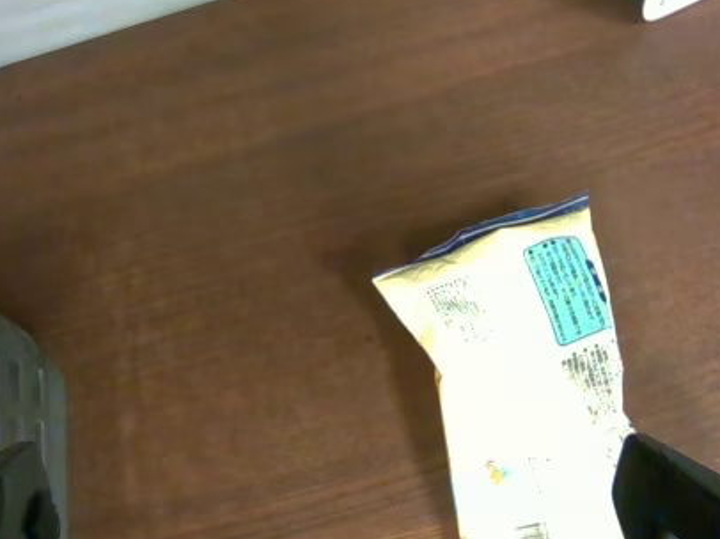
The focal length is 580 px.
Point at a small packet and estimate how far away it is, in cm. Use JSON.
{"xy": [497, 300], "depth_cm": 32.4}
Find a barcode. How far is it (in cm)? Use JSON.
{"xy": [532, 532], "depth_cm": 30.5}
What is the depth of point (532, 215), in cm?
34.0
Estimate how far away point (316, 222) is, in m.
0.40
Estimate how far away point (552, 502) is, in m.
0.30
